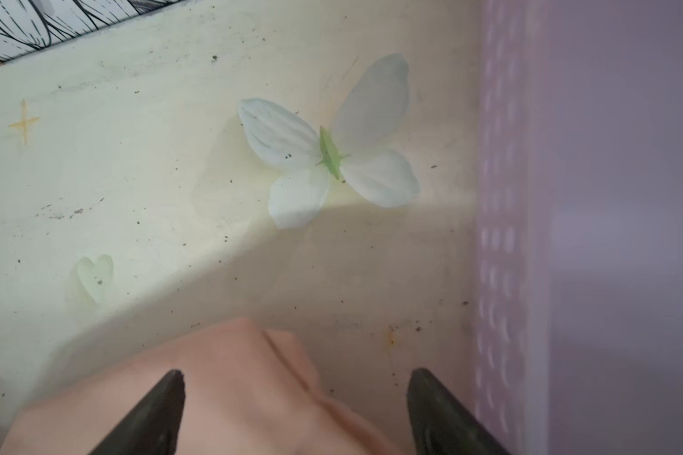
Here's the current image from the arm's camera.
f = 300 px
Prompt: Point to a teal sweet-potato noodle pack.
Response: not in frame

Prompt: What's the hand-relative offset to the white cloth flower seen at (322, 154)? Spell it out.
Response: right two centimetres, up three centimetres and forward twelve centimetres

